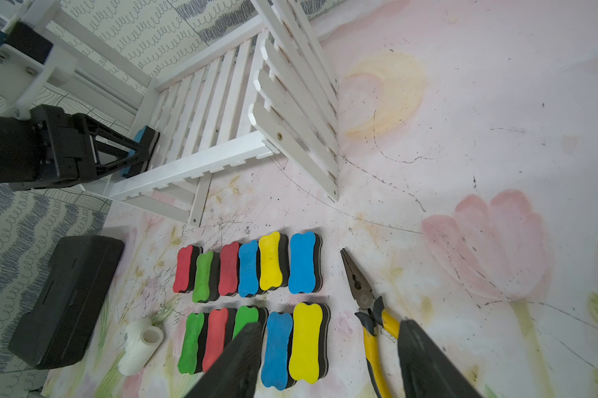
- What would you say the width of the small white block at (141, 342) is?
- 1.9in
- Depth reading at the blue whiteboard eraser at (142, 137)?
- 12.3in
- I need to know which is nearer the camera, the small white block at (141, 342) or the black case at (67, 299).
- The small white block
